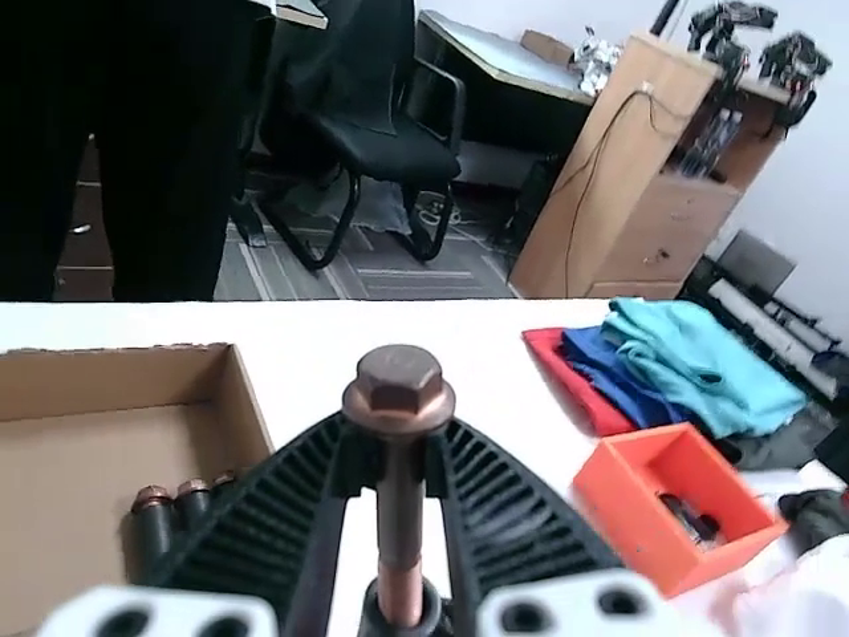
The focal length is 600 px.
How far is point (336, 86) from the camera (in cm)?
173.6
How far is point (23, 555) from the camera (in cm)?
28.5
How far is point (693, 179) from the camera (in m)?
1.81
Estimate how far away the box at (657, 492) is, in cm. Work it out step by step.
Real size ~ 12.6 cm
Edges: (606, 438), (732, 571)
Size in pixels = sqrt((732 - 606)**2 + (571 - 438)**2) = 183 px
Depth = focal length * real size / size in pixels = 600 * 12.6 / 183 = 41.3 cm
